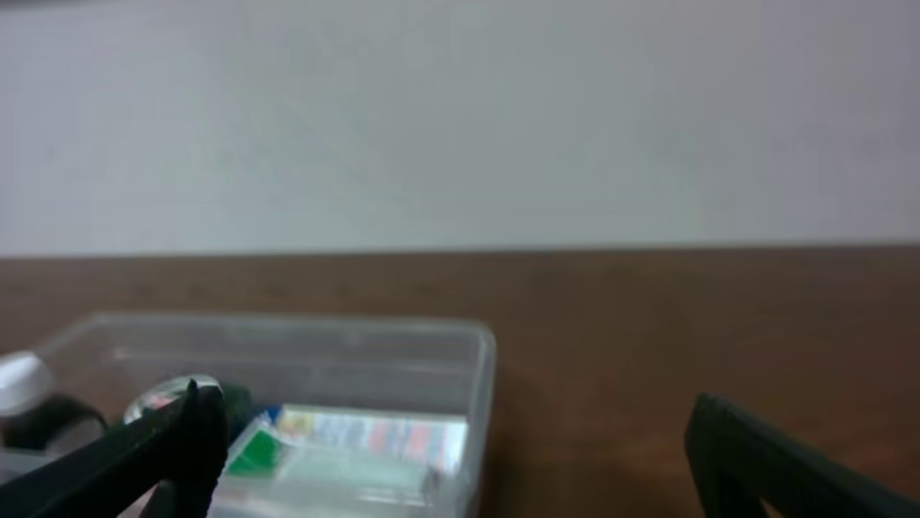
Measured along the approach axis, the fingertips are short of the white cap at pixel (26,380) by 14.3 cm.
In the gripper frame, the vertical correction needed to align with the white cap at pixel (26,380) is 10.7 cm down.
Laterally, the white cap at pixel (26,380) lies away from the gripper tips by 25.3 cm to the left.
